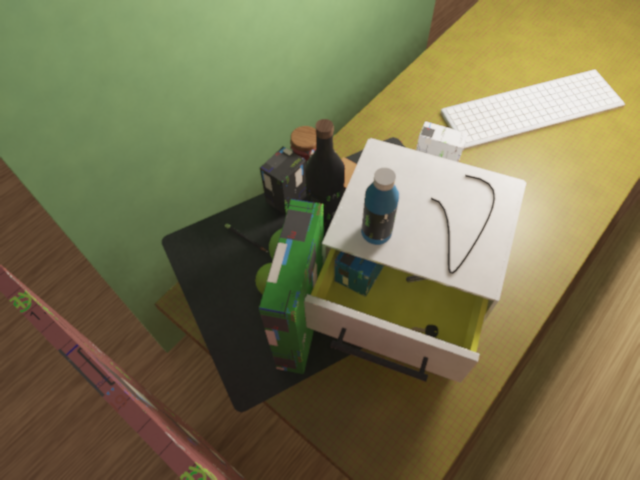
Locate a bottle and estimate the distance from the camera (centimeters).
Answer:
(325,174), 92.9 centimeters

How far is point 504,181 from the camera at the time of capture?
0.869m

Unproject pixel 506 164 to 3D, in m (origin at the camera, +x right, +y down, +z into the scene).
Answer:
(0.433, -0.175, 1.194)

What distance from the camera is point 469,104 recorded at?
1270 mm

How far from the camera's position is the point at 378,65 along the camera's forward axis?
6.278 feet

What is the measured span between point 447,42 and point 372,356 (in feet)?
3.275

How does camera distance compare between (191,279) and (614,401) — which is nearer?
(614,401)

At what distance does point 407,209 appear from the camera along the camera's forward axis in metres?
0.844

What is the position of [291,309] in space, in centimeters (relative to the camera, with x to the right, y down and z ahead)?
(-3.9, 9.6, 71.3)

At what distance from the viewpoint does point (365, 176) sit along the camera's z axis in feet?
2.887

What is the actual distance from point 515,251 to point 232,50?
0.804 m

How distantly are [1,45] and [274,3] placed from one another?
660 mm

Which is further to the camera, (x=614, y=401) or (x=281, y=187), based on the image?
(x=281, y=187)

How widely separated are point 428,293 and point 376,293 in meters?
0.090

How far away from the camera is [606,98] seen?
1273mm

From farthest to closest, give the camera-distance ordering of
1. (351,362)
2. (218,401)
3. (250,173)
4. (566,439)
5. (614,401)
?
(218,401)
(250,173)
(351,362)
(566,439)
(614,401)

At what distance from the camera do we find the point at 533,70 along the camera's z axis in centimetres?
135.2

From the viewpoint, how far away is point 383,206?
72.2 cm
